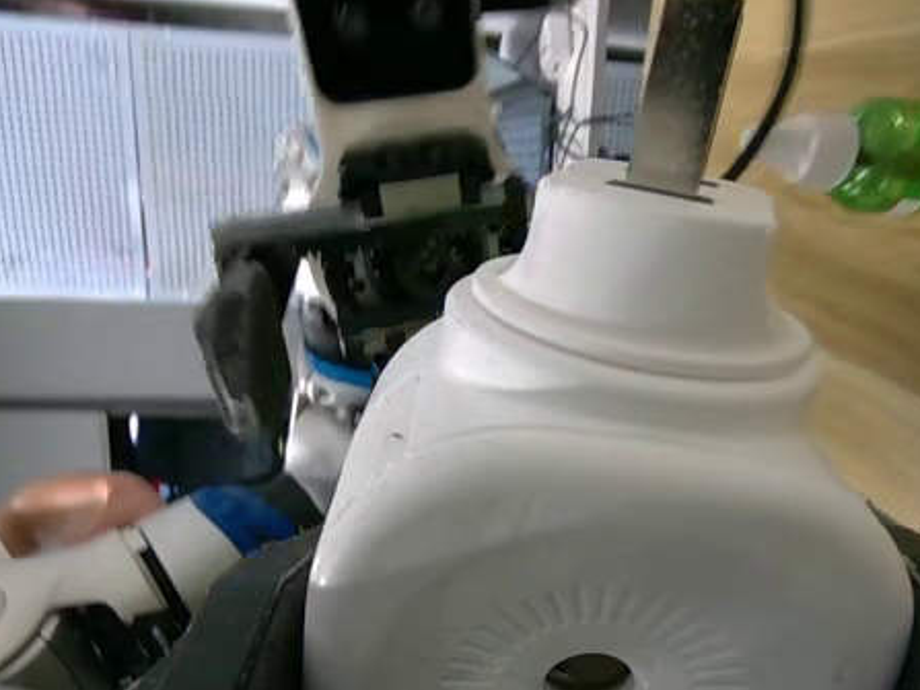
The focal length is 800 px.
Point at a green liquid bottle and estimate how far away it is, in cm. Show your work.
Location: (883, 155)
Endpoints: (853, 208), (863, 104)
Size in the image = sqrt((863 - 853)^2 + (208 - 104)^2) = 104 px
True size ≈ 4.1 cm
Depth = focal length * true size / size in the image = 800 * 4.1 / 104 = 31.5 cm
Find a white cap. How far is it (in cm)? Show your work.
Location: (811, 149)
Endpoints: (770, 134), (855, 159)
Size in the image = sqrt((855 - 770)^2 + (159 - 134)^2) = 89 px
True size ≈ 3.6 cm
Depth = focal length * true size / size in the image = 800 * 3.6 / 89 = 32.4 cm
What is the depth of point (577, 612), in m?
0.073
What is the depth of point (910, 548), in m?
0.081
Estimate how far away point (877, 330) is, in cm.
36.9
